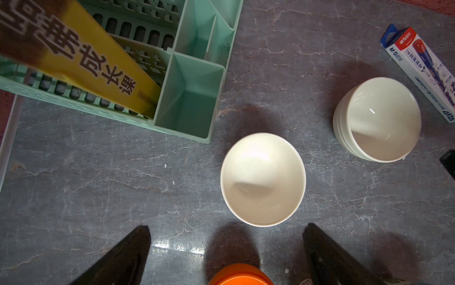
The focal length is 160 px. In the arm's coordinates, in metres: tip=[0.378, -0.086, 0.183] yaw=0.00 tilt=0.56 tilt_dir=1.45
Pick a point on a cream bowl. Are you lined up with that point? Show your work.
Cream bowl: pixel (263, 179)
Going straight down, the gripper lands at: (217, 182)
Gap right in the image ≈ 0.074 m
Gap up in the image ≈ 0.005 m
Image right, in the arm's axes = (cos(yaw), sin(yaw)) = (cos(0.00), sin(0.00)) = (1.000, 0.000)
Image up, in the arm's axes = (-sin(yaw), cos(yaw)) = (0.000, 1.000)
Move = gap right × image right + gap up × image up = 0.074 × (1.000, 0.000) + 0.005 × (0.000, 1.000) = (0.074, 0.005) m
Target = tip + move = (0.378, -0.086) + (0.074, 0.005) = (0.452, -0.081) m
Distance to move = √(0.074² + 0.005²) = 0.074 m
Lined up (within 0.02 m)? 0.074 ≥ 0.02, so no
